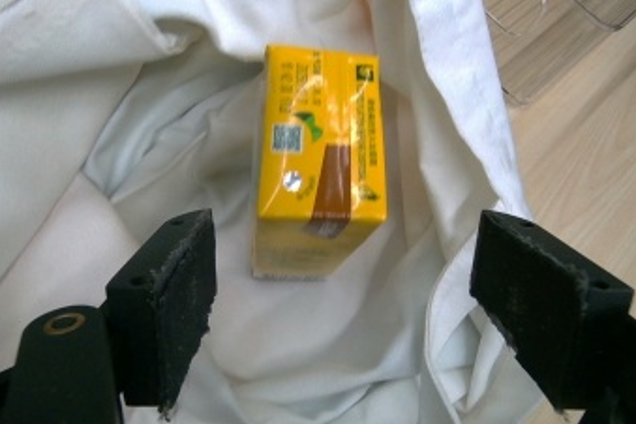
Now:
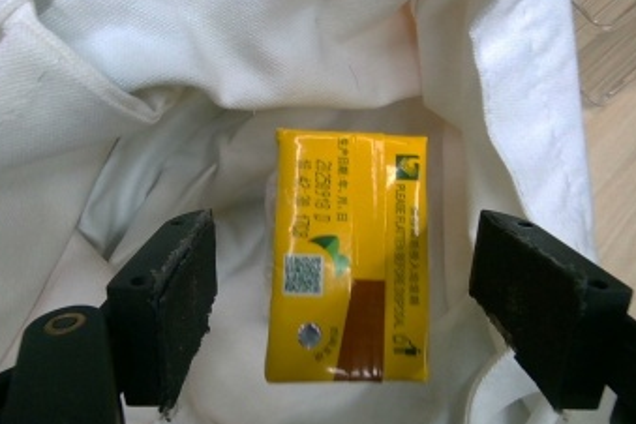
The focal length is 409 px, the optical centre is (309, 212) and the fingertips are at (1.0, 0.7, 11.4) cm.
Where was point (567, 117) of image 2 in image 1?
[485, 66]
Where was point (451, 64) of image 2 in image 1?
[398, 35]
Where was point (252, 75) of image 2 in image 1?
[244, 29]
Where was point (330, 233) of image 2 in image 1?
[308, 111]
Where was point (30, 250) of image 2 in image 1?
[44, 172]
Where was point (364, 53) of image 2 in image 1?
[332, 34]
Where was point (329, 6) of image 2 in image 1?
out of view
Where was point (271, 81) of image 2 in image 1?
[259, 36]
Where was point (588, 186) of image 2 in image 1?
[508, 124]
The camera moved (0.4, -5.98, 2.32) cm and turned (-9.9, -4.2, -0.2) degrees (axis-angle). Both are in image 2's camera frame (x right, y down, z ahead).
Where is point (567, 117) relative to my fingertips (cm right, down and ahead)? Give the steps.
Match in image 1: (485, 66)
Lens distortion: small
With the camera's turn undone = (485, 66) rotated by (9.9, 4.2, 0.2) degrees = (539, -27)
Disparity in y = -27 - 117 = -144 px
Pixels from centre = -27 - 212 = -239 px
Depth = (focal length * move down - pixels from centre * move ahead) / disparity = (409 * (-5.98) - (-239) * 2.32) / (-144) = (-2445.82 - (-554.48)) / (-144) = -1891.34 / (-144) = 13.1 cm
Right of the camera = (x - centre x) * depth / focal length = (567 - 309) * 13.1 / 409 = 8.3 cm
Down from the camera = (y - centre y) * depth / focal length = (117 - 212) * 13.1 / 409 = -3.0 cm
From the fingertips = (right, down, depth) - fingertips = (8.3, -3.0, 13.1) - (1.0, 0.7, 11.4) = (7.3, -3.7, 1.7) cm
If I closed now, would that point be between the fingertips? no
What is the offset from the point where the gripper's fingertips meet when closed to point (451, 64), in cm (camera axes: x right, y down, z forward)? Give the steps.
Match in image 1: (398, 35)
Lens distortion: small
With the camera's turn undone = (398, 35) rotated by (9.9, 4.2, 0.2) degrees = (441, -61)
Disparity in y = -61 - 64 = -125 px
Pixels from centre = -61 - 212 = -273 px
Depth = (focal length * move down - pixels from centre * move ahead) / disparity = (409 * (-5.98) - (-273) * 2.32) / (-125) = (-2445.82 - (-633.36)) / (-125) = -1812.46 / (-125) = 14.5 cm
Right of the camera = (x - centre x) * depth / focal length = (451 - 309) * 14.5 / 409 = 5.0 cm
Down from the camera = (y - centre y) * depth / focal length = (64 - 212) * 14.5 / 409 = -5.2 cm
From the fingertips = (right, down, depth) - fingertips = (5.0, -5.2, 14.5) - (1.0, 0.7, 11.4) = (4.0, -5.9, 3.1) cm
If I closed now, would that point be between the fingertips? no
